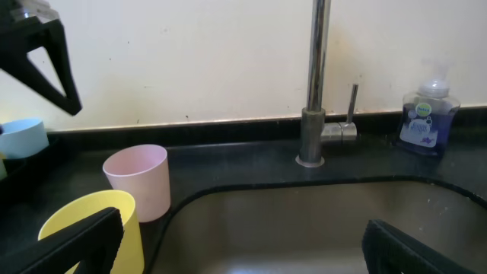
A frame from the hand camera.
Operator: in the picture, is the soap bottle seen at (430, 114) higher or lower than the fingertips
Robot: higher
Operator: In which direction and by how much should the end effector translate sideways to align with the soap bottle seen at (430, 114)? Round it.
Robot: right by 30 centimetres
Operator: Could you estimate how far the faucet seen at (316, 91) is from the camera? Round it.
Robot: 38 centimetres
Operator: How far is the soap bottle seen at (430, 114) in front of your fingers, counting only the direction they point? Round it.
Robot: 31 centimetres
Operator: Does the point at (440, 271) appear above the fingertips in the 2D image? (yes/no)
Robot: no
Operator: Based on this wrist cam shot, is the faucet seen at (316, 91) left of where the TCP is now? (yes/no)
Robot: no
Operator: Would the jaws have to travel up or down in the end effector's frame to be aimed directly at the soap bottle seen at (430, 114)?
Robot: down
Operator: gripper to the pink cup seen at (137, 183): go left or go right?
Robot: left
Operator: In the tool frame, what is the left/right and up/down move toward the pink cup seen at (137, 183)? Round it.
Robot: left by 13 centimetres / down by 11 centimetres
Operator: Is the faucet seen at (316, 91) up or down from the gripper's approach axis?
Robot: down
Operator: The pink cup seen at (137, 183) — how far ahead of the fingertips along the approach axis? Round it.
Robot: 16 centimetres
